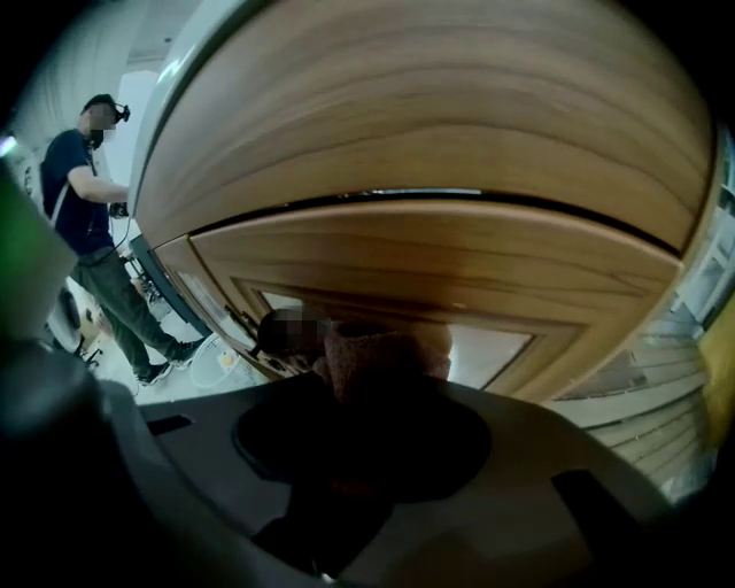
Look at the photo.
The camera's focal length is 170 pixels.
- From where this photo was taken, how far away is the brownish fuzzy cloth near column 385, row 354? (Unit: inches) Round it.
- approximately 3 inches
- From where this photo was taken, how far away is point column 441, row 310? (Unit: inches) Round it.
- approximately 3 inches
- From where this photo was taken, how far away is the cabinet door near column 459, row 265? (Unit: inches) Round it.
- approximately 2 inches
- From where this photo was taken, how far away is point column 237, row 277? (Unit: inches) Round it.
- approximately 4 inches
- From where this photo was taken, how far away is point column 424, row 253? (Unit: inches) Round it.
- approximately 2 inches
